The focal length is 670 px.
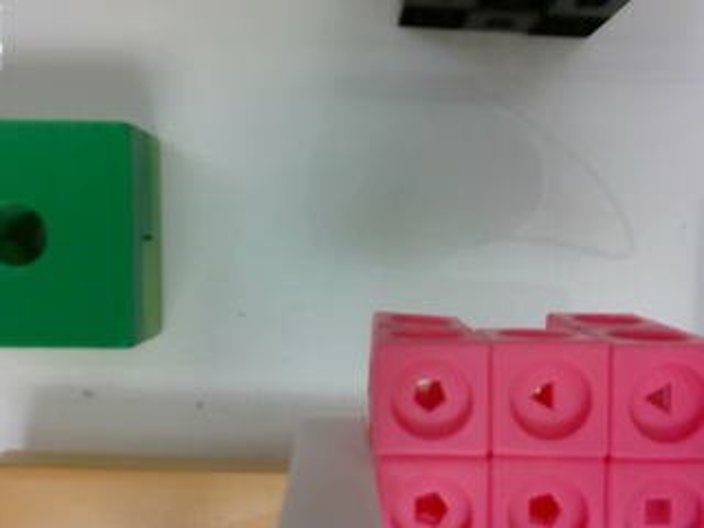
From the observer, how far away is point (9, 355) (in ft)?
0.650

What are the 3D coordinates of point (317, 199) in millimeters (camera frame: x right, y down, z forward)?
(-11, -19, 198)

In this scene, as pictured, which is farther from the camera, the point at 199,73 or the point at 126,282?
the point at 199,73

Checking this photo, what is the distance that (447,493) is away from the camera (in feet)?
0.329

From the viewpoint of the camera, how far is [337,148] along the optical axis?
0.648 ft

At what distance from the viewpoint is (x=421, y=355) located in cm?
9.9

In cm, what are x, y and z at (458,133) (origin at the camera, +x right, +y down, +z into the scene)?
(3.1, -3.8, 19.8)

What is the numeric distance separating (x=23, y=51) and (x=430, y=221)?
127 mm

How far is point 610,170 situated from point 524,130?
1.09 inches

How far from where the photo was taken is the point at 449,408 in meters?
0.100

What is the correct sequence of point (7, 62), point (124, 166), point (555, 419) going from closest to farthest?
point (555, 419) → point (124, 166) → point (7, 62)

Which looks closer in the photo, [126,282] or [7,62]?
[126,282]

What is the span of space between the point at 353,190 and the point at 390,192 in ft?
0.036

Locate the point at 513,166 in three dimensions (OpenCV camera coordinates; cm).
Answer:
(4.7, -2.9, 19.9)

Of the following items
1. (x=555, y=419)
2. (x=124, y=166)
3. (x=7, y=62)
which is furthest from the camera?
(x=7, y=62)

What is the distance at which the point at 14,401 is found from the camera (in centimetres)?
19.9

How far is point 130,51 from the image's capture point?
0.641 ft

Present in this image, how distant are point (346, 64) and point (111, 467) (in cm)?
13.1

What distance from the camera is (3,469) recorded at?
183mm

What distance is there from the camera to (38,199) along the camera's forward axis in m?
0.168

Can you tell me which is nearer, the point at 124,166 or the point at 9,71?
the point at 124,166

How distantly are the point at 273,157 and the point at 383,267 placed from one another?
0.150ft

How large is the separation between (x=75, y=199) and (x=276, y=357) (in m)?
0.071
